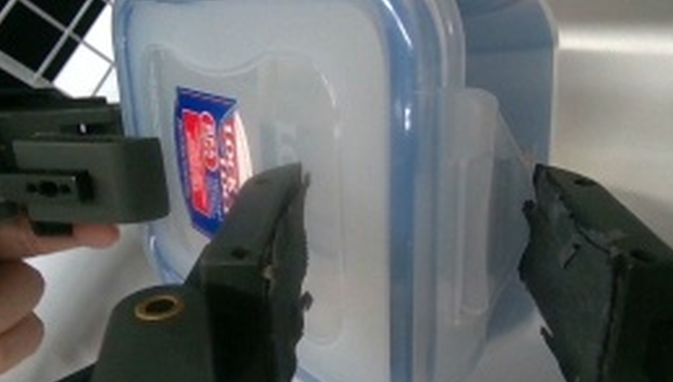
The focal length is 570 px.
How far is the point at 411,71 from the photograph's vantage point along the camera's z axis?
0.236 ft

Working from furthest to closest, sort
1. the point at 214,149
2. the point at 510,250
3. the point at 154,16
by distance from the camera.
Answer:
1. the point at 154,16
2. the point at 214,149
3. the point at 510,250

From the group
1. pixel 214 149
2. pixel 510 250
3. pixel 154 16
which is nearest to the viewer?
pixel 510 250

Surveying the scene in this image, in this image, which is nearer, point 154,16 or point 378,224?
point 378,224

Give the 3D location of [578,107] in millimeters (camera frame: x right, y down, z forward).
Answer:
(66, -23, 151)

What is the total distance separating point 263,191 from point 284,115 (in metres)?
0.017

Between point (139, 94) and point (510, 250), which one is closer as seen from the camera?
point (510, 250)

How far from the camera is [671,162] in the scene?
129mm

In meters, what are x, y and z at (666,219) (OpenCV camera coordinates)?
(0.075, 0.006, 0.124)

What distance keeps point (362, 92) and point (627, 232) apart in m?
0.041

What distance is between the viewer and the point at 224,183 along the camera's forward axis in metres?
0.133

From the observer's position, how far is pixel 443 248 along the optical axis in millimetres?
80

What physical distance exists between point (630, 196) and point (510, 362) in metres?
0.052

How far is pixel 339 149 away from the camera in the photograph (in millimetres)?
87

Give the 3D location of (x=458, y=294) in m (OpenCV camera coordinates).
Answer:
(0.018, 0.016, 0.084)

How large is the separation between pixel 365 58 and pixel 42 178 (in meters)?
0.115

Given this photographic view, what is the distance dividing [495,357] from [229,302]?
0.101 meters

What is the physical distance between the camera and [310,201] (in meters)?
0.095

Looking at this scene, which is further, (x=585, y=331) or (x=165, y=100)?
(x=165, y=100)

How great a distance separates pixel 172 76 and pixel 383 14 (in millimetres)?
91

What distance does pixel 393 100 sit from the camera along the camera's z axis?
75mm

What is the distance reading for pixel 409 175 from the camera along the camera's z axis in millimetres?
75

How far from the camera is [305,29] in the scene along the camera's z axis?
89mm
